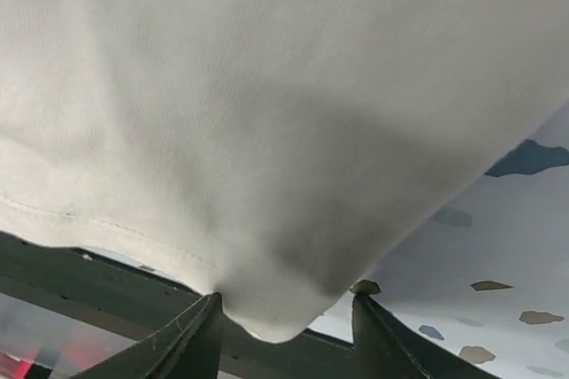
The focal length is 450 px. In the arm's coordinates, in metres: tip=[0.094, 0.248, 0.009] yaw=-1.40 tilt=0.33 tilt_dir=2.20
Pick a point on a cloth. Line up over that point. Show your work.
Cloth: pixel (241, 129)
Where the gripper would land: (286, 302)
Error right in the image ≈ -0.009 m
Error up in the image ≈ 0.074 m
Image right, in the arm's axes = (cos(yaw), sin(yaw)) = (cos(-1.40), sin(-1.40)) = (0.170, -0.985)
Image up, in the arm's axes = (-sin(yaw), cos(yaw)) = (0.985, 0.170)
Move = error right · image right + error up · image up = -0.009 · (0.170, -0.985) + 0.074 · (0.985, 0.170) = (0.071, 0.021) m
Goal = tip + move = (0.094, 0.248) + (0.071, 0.021) = (0.165, 0.269) m
Distance to move = √(0.071² + 0.021²) = 0.074 m
Lined up to begin with (within 0.02 m)? 0.074 ≥ 0.02, so no
